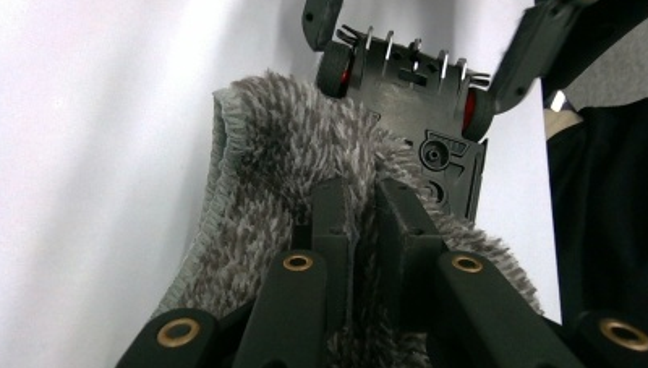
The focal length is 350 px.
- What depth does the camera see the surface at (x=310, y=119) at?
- about 0.096 m
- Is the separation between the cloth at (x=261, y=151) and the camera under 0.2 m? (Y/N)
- Y
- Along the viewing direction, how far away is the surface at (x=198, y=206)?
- about 0.140 m
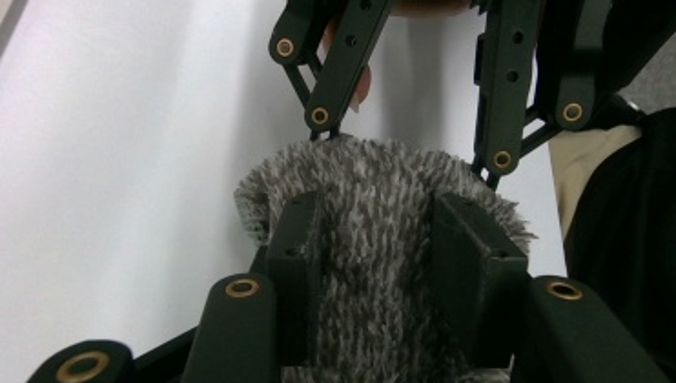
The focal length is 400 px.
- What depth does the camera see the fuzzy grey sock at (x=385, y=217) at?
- about 0.099 m
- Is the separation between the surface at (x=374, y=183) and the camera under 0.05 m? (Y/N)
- N
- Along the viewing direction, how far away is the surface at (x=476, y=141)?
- about 0.115 m
